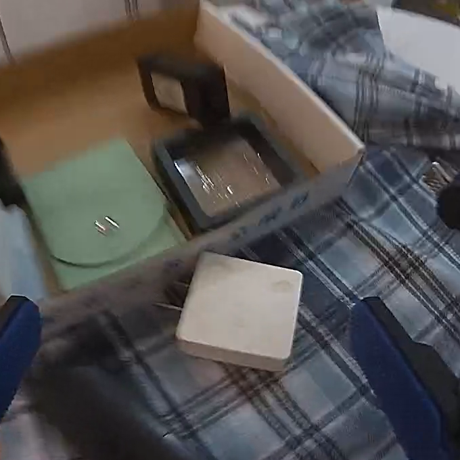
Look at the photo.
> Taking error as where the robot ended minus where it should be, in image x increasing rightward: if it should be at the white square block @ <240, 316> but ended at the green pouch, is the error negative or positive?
Negative
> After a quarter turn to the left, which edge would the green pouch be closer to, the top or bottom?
Bottom
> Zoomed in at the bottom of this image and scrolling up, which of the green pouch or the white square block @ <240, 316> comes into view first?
The white square block
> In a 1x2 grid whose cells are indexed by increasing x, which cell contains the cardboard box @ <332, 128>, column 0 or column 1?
Column 1
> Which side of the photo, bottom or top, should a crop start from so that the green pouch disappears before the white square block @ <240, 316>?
Top
